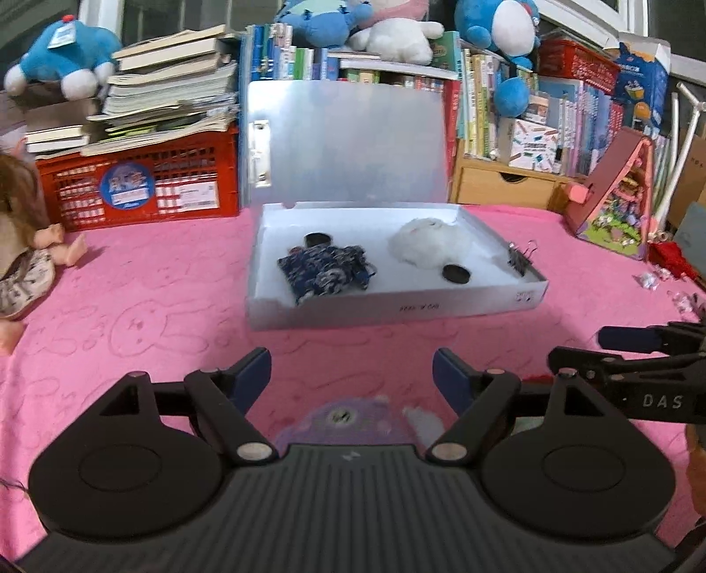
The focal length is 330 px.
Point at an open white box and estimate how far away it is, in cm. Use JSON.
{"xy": [398, 308], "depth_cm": 27.7}
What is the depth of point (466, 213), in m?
0.46
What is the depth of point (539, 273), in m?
0.31
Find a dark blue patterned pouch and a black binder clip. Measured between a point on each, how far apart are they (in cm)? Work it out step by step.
Dark blue patterned pouch: pixel (327, 272), depth ~ 29.8 cm
Black binder clip: pixel (521, 258), depth ~ 34.2 cm
Gap across the image ~ 21.6 cm
Depth gap = 34.2 - 29.8 = 4.4 cm
Total distance = sqrt(gap across the image**2 + depth gap**2) = sqrt(21.6**2 + 4.4**2) = 22.0 cm
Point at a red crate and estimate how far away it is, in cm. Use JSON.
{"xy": [141, 185], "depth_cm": 42.1}
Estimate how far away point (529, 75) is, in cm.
51.3
